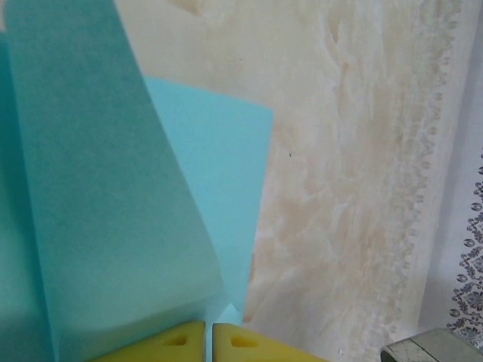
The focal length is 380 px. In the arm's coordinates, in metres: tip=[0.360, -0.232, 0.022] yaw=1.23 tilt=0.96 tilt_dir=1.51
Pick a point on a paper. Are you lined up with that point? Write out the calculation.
Paper: pixel (138, 193)
Going straight down, the gripper lands at: (184, 330)
Offset right in the image: about -0.023 m
Offset up in the image: about 0.042 m
Image right, in the arm's axes = (cos(yaw), sin(yaw)) = (cos(1.23), sin(1.23)) = (0.334, 0.942)
Image up, in the arm's axes = (-sin(yaw), cos(yaw)) = (-0.942, 0.334)
Move = offset right * image right + offset up * image up = -0.023 * (0.334, 0.942) + 0.042 * (-0.942, 0.334) = (-0.047, -0.008) m
New position = tip + move = (0.360, -0.232) + (-0.047, -0.008) = (0.313, -0.240) m
Distance to move = sqrt((-0.047)^2 + (-0.008)^2) = 0.048 m
Lined up (within 0.02 m)? 0.048 >= 0.02, so no
